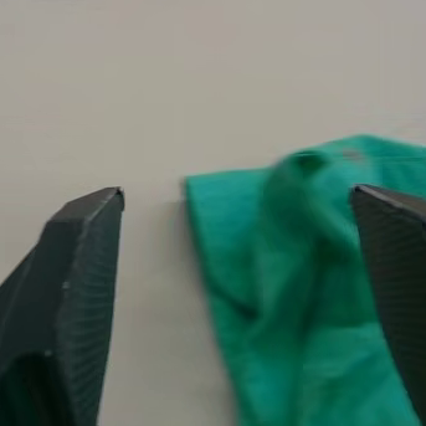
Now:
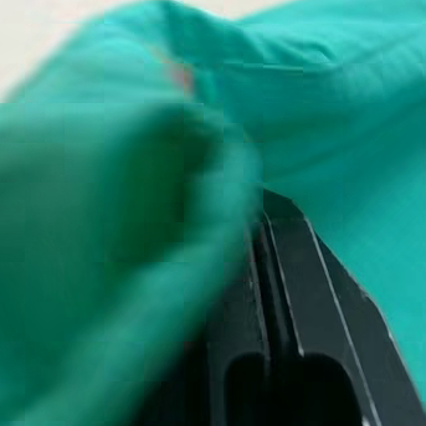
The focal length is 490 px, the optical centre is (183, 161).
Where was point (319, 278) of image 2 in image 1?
on the gripper
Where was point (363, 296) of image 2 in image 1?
on the gripper
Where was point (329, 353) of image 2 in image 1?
on the gripper
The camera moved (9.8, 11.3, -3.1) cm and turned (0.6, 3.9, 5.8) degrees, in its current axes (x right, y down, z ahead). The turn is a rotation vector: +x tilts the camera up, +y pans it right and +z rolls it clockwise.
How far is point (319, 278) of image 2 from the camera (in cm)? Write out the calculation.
Same point in image 1: it moves with the camera, so can't triangulate
Depth by eye ~ 6.5 cm
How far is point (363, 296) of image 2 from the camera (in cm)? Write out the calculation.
Same point in image 1: it moves with the camera, so can't triangulate
Depth by eye ~ 6.5 cm
